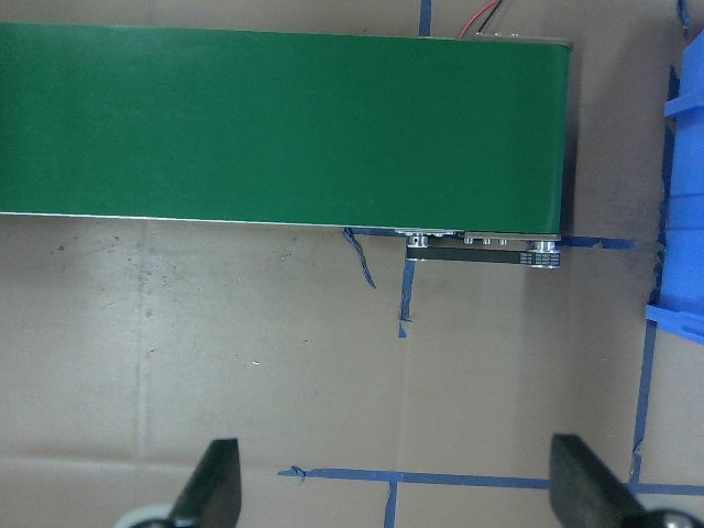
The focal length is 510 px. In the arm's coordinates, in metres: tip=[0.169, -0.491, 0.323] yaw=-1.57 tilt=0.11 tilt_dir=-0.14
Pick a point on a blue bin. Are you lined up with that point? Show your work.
Blue bin: pixel (678, 314)
Where the gripper would land: (363, 322)
Gap right in the image ~ 0.272 m
Gap up in the image ~ 0.007 m
Image right, in the arm's axes = (cos(yaw), sin(yaw)) = (cos(-1.57), sin(-1.57)) = (0.001, -1.000)
Image up, in the arm's axes = (-sin(yaw), cos(yaw)) = (1.000, 0.001)
Move = gap right * image right + gap up * image up = 0.272 * (0.001, -1.000) + 0.007 * (1.000, 0.001) = (0.007, -0.272) m
Target = tip + move = (0.169, -0.491) + (0.007, -0.272) = (0.176, -0.763) m
Length of the move = sqrt(0.007**2 + (-0.272)**2) = 0.272 m
Lined up (within 0.02 m)? 0.272 >= 0.02, so no
